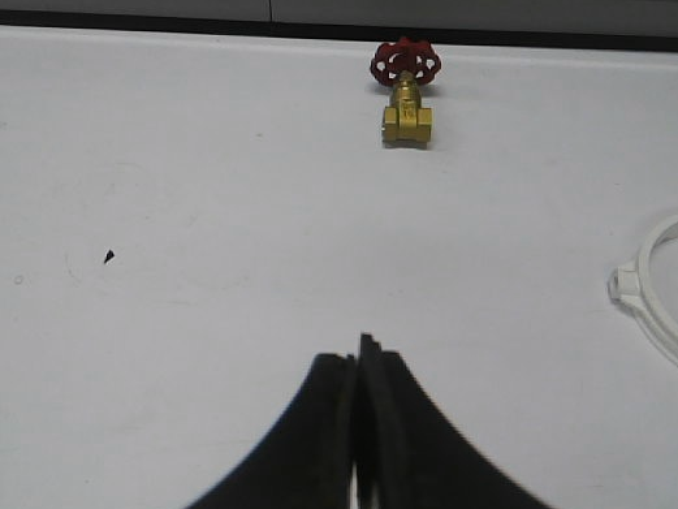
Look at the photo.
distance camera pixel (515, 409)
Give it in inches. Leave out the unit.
13.6
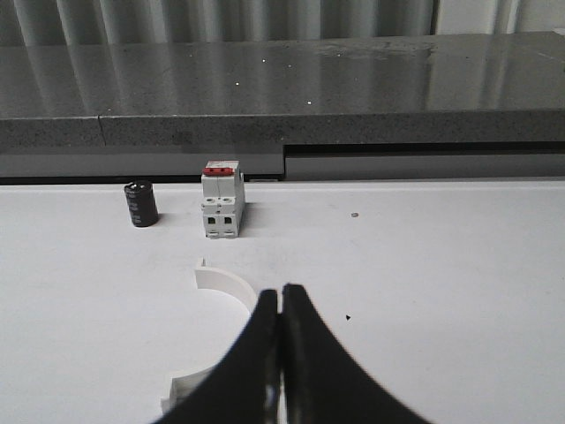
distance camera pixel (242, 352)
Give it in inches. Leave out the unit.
3.2
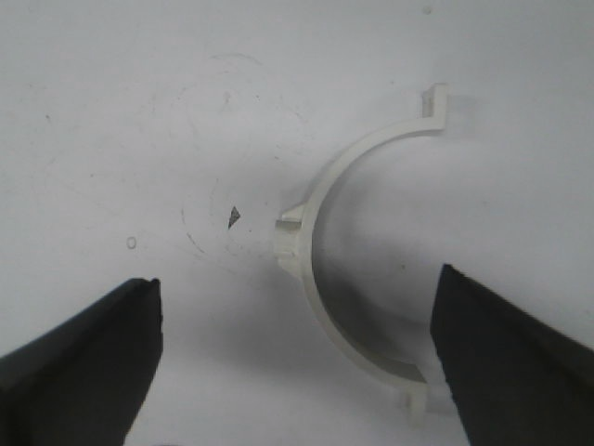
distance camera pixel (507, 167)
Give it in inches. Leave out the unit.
8.6
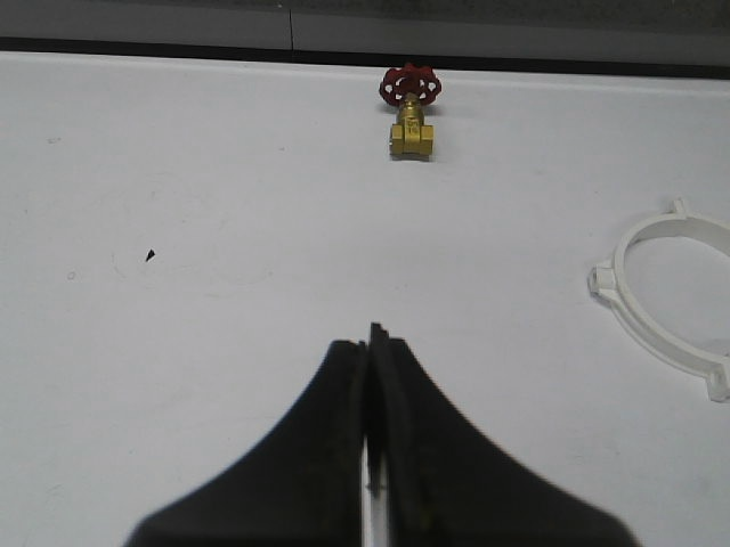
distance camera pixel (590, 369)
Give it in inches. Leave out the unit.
14.0
